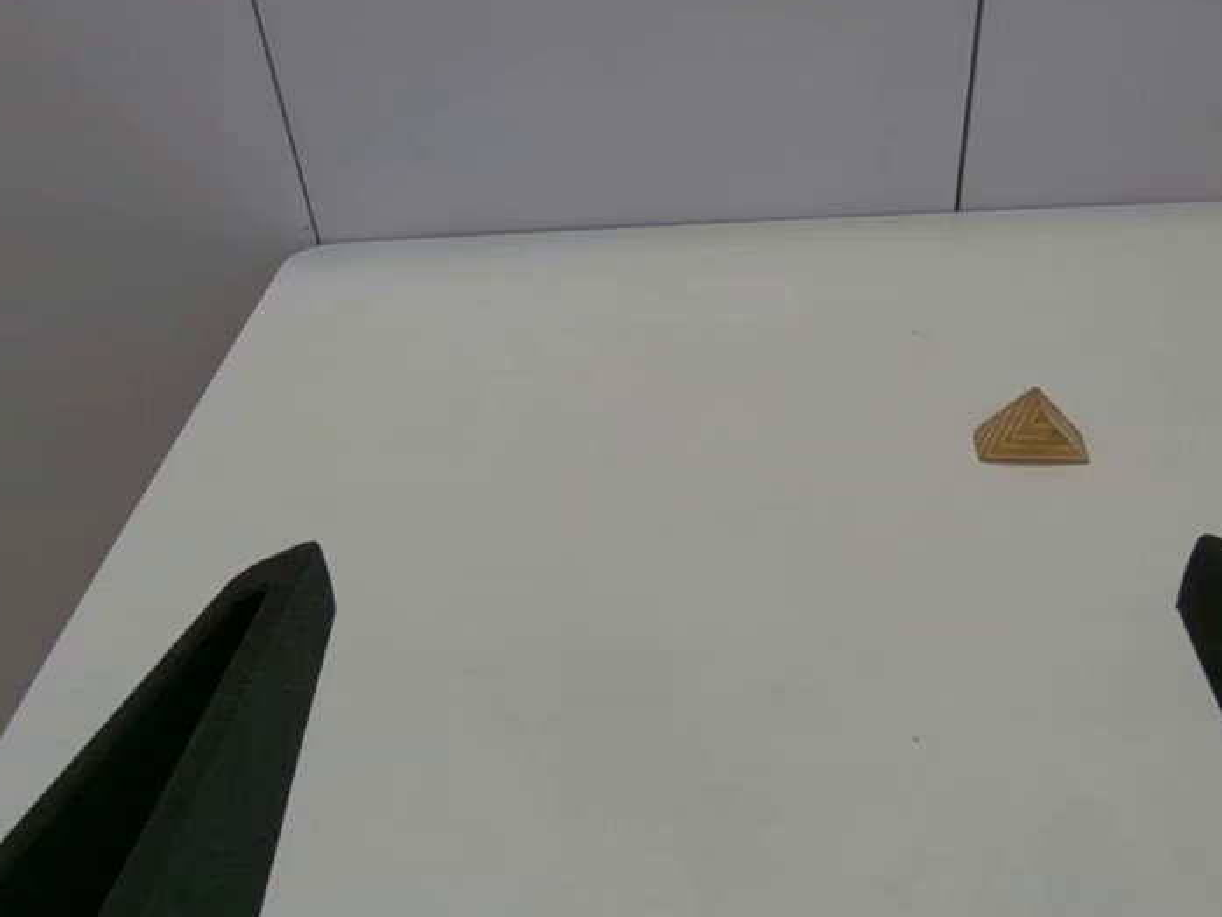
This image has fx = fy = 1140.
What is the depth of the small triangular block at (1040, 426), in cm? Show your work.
True size ≈ 4.1 cm
Edge pixels: (979, 426), (1075, 426)
Apparent size = 1075 − 979 = 96 px
Distance from the camera = focal length × true size / apparent size = 1140 × 4.1 / 96 = 48.7 cm
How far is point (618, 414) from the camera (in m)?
0.537
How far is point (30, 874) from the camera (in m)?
0.077
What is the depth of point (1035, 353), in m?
0.568
